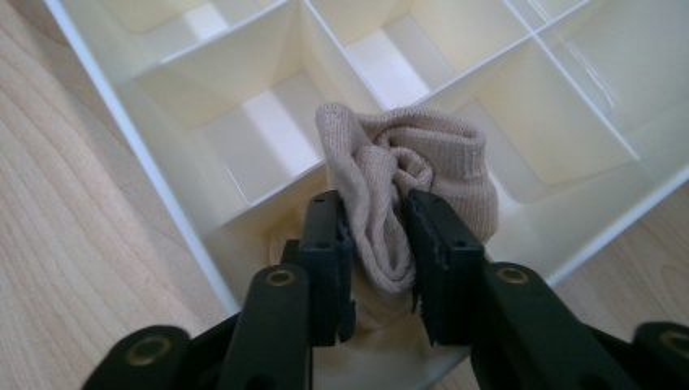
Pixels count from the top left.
Relative to the camera, the rolled beige sock at (402, 184) sits at a depth of 0.087 m.
Judging by eye, the white divided tray at (207, 173) is 0.151 m from the camera.
From the viewpoint of this photo, pixel (511, 30) is 0.133 m away.
Seen from the camera, pixel (130, 95) lies at a depth of 0.100 m.
The vector from pixel (218, 179) to the rolled beige sock at (402, 184) has a length of 0.094 m.
